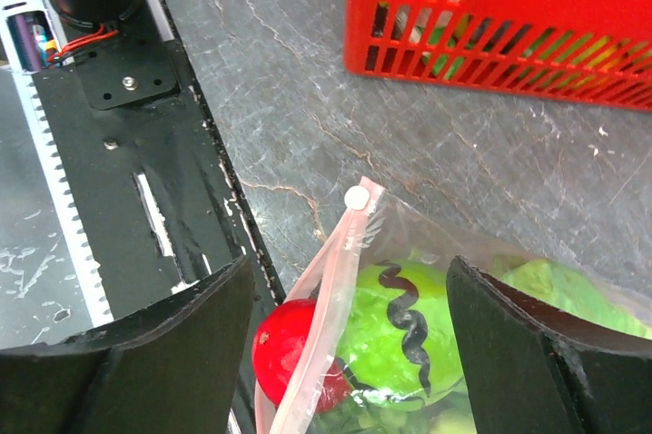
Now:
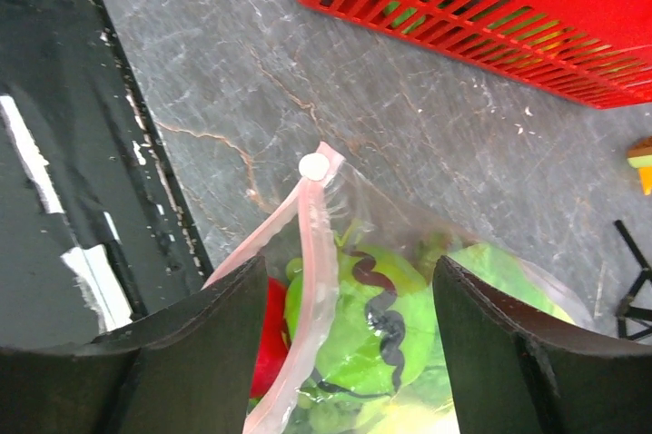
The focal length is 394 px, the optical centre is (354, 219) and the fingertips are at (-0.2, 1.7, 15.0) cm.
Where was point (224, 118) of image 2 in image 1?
[293, 172]
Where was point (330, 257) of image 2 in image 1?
[351, 264]
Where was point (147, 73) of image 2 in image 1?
[234, 146]
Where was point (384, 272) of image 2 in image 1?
[408, 277]
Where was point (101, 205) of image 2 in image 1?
[200, 249]
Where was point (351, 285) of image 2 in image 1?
[376, 290]
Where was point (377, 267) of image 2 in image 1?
[401, 273]
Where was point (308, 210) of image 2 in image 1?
[346, 232]
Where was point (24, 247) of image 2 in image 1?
[147, 282]
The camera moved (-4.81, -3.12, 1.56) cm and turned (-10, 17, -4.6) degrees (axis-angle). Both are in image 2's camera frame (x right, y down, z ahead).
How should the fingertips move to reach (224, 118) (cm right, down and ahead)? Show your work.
In image 1: (293, 172)
Lens distortion: small
With the camera's turn undone = (293, 172) rotated by (10, -17, 4.6) degrees = (166, 81)
Parallax in x = 166 − 224 = -58 px
Pixels from centre = 166 − 354 = -188 px
Depth = (focal length × move right − pixels from centre × move ahead) / parallax = (394 × (-4.81) − (-188) × 1.56) / (-58) = (-1895.14 − (-293.28)) / (-58) = -1601.86 / (-58) = 27.6 cm
Right of the camera = (x − centre x) × depth / focal length = (224 − 354) × 27.6 / 394 = -9.1 cm
Down from the camera = (y − centre y) × depth / focal length = (118 − 219) × 27.6 / 394 = -7.1 cm
From the fingertips = (right, down, depth) − fingertips = (-9.1, -7.1, 27.6) − (-0.2, 1.7, 15.0) = (-8.9, -8.8, 12.6) cm
Between the fingers? no
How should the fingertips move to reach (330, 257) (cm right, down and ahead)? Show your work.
In image 1: (351, 264)
Lens distortion: small
With the camera's turn undone = (351, 264) rotated by (10, -17, 4.6) degrees = (229, 190)
Parallax in x = 229 − 330 = -101 px
Pixels from centre = 229 − 354 = -125 px
Depth = (focal length × move right − pixels from centre × move ahead) / parallax = (394 × (-4.81) − (-125) × 1.56) / (-101) = (-1895.14 − (-195)) / (-101) = -1700.14 / (-101) = 16.8 cm
Right of the camera = (x − centre x) × depth / focal length = (330 − 354) × 16.8 / 394 = -1.0 cm
Down from the camera = (y − centre y) × depth / focal length = (257 − 219) × 16.8 / 394 = 1.6 cm
From the fingertips = (right, down, depth) − fingertips = (-1.0, 1.6, 16.8) − (-0.2, 1.7, 15.0) = (-0.8, -0.1, 1.8) cm
Between the fingers? maybe
